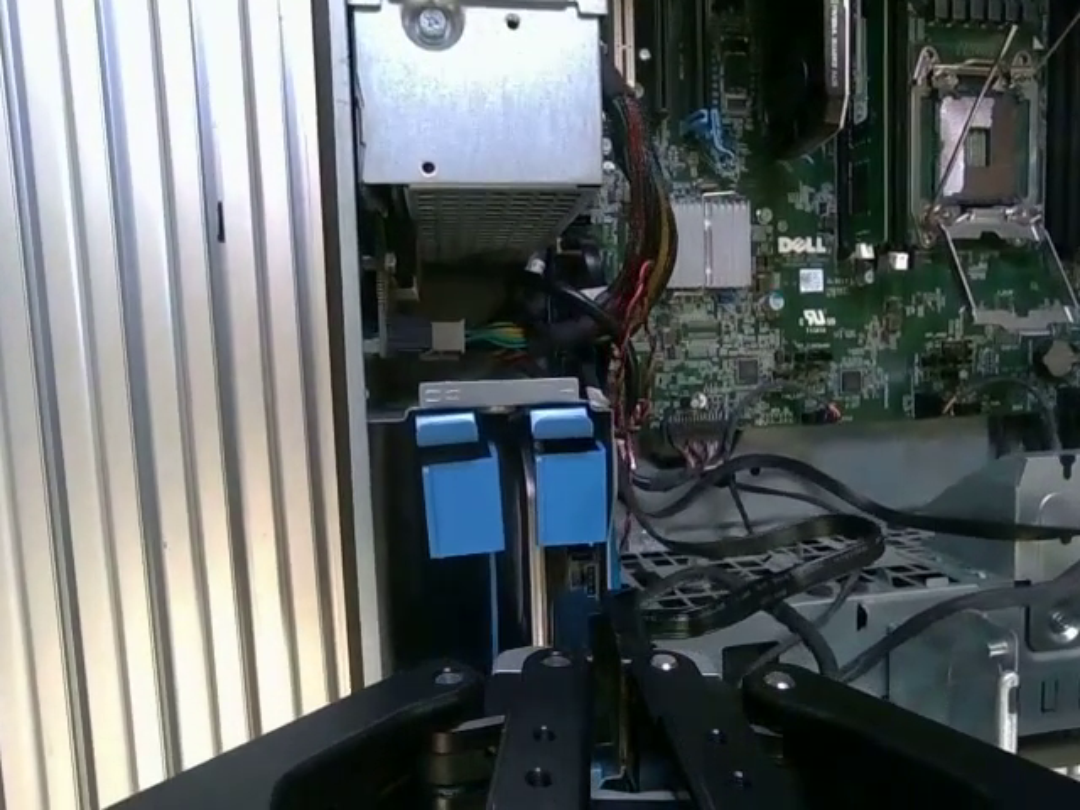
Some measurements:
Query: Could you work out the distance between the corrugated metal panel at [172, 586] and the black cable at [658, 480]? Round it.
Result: 0.24 m
